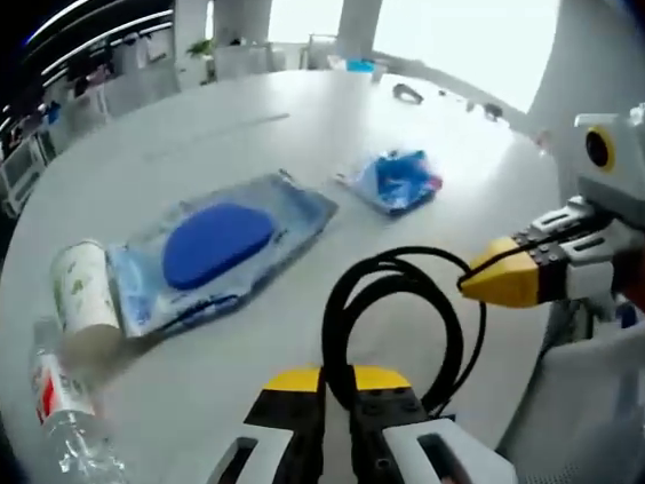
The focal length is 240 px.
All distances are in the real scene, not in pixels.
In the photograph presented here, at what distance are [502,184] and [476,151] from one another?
0.15 m

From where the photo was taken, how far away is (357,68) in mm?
1445

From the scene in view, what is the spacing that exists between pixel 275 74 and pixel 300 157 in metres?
0.79

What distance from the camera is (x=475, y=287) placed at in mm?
116

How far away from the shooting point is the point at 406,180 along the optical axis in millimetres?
305

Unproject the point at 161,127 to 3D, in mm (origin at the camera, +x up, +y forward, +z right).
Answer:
(275, 429, -372)

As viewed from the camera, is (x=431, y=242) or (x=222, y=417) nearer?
(x=222, y=417)

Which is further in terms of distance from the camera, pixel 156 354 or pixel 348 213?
pixel 348 213

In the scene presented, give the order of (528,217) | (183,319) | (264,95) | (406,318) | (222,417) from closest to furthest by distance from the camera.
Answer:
(222,417), (183,319), (406,318), (528,217), (264,95)

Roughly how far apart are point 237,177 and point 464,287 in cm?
27.9

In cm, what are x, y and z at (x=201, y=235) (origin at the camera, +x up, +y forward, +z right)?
(0.8, 20.6, -11.2)

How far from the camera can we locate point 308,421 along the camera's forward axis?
0.198 feet

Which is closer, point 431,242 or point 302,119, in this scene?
point 431,242

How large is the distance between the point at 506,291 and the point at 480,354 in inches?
4.03

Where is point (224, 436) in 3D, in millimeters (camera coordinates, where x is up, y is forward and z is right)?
(-125, 111, -66)

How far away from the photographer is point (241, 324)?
169 mm

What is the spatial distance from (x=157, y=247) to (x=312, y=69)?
175.4cm

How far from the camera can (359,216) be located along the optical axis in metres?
0.26

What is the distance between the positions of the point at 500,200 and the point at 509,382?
320 mm

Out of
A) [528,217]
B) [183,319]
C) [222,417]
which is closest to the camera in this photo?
[222,417]

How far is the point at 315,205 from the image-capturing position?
0.23 meters

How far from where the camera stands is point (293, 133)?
1.298ft

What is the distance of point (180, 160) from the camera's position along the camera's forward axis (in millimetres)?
320
